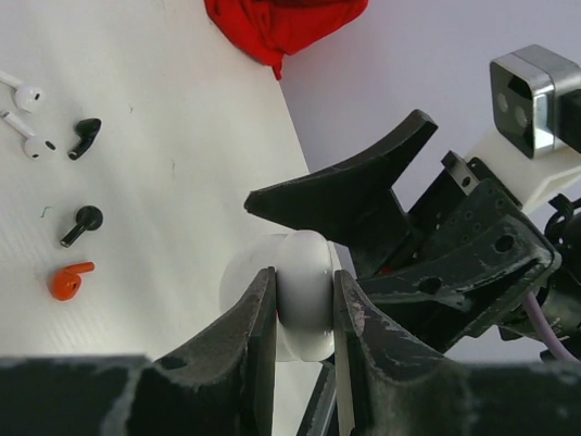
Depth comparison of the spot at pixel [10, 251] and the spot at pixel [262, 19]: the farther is the spot at pixel [262, 19].
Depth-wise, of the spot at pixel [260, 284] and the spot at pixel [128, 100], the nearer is the spot at pixel [260, 284].
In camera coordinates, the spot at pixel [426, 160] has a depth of 72 cm.
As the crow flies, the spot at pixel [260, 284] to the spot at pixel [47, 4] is 28 cm.
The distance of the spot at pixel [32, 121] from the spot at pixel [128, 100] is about 10 cm.
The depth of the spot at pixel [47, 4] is 29 cm.
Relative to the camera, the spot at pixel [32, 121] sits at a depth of 26 cm.
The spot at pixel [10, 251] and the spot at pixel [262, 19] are 46 cm apart.
